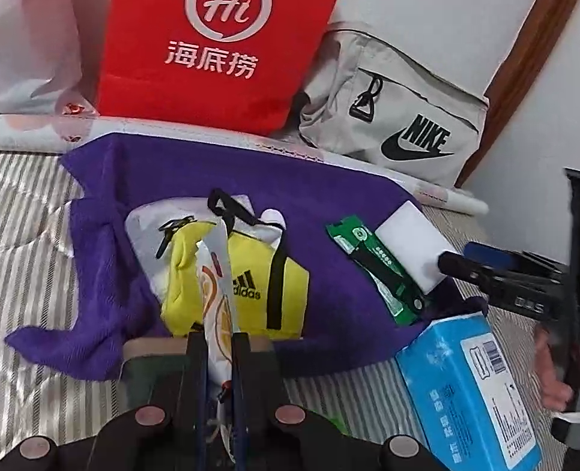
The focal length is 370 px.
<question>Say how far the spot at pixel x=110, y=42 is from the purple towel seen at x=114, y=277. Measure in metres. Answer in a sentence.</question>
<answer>The Euclidean distance from the spot at pixel x=110, y=42 to the purple towel seen at x=114, y=277 measures 0.254 m.</answer>
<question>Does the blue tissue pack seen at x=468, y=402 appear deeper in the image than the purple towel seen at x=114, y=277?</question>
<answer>yes</answer>
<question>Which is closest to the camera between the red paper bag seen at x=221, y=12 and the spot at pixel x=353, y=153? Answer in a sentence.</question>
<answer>In this photo, of the red paper bag seen at x=221, y=12 and the spot at pixel x=353, y=153, the one closer to the camera is the red paper bag seen at x=221, y=12.</answer>
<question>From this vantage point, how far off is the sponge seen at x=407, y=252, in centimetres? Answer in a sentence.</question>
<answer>The z-distance from the camera to the sponge seen at x=407, y=252 is 34.7 cm.</answer>
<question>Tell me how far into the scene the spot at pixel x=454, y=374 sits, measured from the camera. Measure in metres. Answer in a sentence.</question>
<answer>The camera sees the spot at pixel x=454, y=374 at a depth of 0.245 m.</answer>
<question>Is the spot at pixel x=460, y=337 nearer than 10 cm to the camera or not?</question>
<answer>no</answer>
